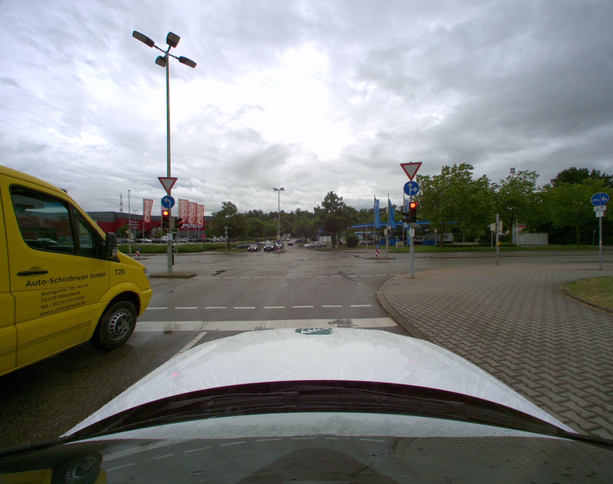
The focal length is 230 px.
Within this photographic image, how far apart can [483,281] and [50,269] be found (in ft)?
33.6

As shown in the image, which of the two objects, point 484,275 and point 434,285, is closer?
point 434,285

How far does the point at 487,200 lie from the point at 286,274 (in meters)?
36.2

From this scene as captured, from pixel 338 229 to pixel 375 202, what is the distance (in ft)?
28.4

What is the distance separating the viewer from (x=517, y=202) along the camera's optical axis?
3397cm

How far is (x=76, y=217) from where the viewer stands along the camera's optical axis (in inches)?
111

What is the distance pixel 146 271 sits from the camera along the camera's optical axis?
13.4ft

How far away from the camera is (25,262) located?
7.38 feet

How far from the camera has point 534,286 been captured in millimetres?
6703

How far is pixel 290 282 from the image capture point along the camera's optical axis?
9023mm

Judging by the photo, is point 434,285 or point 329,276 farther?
point 329,276

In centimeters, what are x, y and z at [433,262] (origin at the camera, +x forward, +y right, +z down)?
(1670, 890, 156)

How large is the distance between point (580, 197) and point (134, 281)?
58894 millimetres

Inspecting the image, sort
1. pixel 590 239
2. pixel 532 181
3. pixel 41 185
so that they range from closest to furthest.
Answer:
1. pixel 41 185
2. pixel 532 181
3. pixel 590 239

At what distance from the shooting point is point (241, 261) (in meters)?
19.8

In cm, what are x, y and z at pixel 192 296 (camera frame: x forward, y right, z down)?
(667, -343, 161)

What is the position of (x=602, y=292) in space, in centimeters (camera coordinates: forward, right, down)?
(526, 669, 118)

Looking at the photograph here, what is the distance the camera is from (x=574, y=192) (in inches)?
1436

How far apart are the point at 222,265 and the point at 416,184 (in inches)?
526

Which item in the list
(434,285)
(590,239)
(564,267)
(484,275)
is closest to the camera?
(434,285)

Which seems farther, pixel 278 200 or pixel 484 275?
pixel 278 200

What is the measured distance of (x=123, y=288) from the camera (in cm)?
341

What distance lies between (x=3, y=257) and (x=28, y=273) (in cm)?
23
